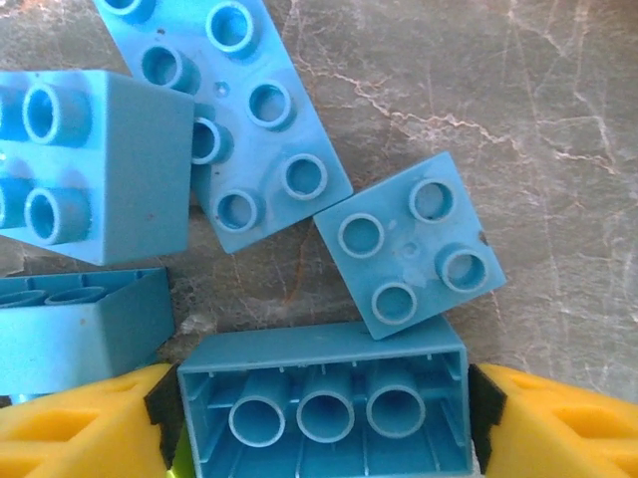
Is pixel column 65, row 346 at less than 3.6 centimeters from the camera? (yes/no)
No.
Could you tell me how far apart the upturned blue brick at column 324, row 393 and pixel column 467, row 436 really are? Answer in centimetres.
3.3 centimeters.
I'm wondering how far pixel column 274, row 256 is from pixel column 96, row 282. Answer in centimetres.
4.9 centimeters.
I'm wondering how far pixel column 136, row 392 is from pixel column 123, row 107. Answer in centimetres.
5.3 centimeters.
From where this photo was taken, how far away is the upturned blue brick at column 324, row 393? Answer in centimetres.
8.6 centimeters.
